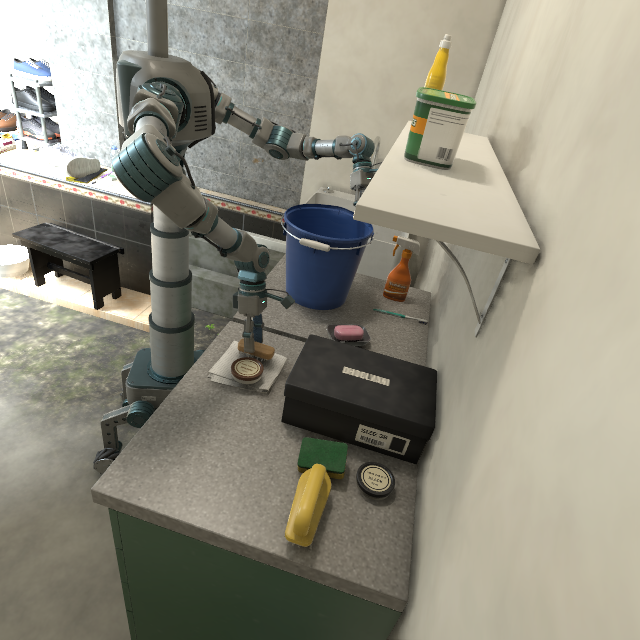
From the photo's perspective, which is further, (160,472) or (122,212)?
(122,212)

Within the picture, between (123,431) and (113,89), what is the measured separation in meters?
1.945

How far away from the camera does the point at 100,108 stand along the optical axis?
2598mm

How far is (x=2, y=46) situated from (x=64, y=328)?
2.451 metres

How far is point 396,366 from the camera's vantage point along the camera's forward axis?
1.025m

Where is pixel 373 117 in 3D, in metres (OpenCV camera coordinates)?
(0.282, -1.068, 2.299)

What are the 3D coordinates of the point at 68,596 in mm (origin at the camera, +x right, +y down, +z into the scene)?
(-800, 879, 1386)

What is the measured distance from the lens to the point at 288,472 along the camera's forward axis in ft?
2.870

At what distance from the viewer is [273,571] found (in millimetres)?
764

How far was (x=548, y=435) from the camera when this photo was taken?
1.288 ft

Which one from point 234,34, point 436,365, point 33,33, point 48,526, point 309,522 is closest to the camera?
point 309,522

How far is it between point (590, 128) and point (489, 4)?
1.930 m

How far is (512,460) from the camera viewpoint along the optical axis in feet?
1.498

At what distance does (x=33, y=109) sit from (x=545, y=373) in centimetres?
329.9

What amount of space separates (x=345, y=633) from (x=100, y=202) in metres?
2.485

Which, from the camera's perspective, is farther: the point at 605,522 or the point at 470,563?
the point at 470,563

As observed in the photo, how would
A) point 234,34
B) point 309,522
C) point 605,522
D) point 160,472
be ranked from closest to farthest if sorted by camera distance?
point 605,522, point 309,522, point 160,472, point 234,34

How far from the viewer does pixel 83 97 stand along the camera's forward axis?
2.589 meters

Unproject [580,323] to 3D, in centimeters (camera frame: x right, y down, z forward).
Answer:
(23.4, 0.3, 39.2)

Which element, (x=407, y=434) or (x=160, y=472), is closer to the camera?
(x=160, y=472)

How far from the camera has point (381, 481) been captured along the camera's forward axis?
0.868m

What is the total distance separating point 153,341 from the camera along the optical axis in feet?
5.273

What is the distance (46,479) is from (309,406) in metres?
1.362
